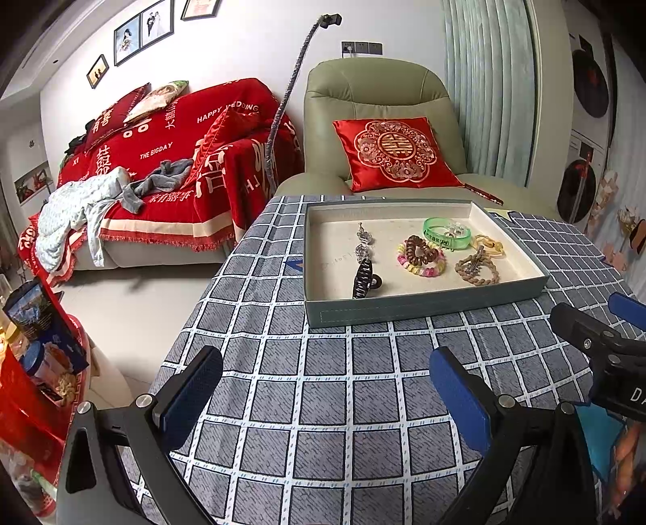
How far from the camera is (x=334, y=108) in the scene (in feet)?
3.028

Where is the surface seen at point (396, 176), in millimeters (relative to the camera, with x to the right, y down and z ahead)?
(241, -339, 776)

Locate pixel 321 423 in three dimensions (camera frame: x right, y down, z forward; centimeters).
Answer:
(-0.3, 10.6, 15.8)

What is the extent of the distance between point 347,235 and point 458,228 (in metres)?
0.170

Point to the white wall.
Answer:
[250,45]

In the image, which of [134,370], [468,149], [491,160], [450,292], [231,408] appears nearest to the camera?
[231,408]

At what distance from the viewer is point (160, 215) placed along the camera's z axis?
859mm

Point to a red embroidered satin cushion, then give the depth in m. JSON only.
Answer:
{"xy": [395, 153], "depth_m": 0.791}

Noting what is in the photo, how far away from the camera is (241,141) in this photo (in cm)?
81.0

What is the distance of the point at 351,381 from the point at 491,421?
0.453 feet

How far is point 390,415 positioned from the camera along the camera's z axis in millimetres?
158

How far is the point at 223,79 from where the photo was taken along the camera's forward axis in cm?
118.0

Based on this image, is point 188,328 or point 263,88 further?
point 263,88

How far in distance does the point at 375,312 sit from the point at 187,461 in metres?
0.205

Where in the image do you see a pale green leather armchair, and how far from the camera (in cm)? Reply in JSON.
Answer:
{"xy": [374, 87], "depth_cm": 88.8}

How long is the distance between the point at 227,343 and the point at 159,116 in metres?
1.726

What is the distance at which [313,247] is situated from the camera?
1.076 feet

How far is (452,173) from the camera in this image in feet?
2.633

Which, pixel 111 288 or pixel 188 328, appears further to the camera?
pixel 111 288

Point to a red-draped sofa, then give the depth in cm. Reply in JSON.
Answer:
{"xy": [151, 138], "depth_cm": 116.4}

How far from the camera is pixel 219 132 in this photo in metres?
0.804
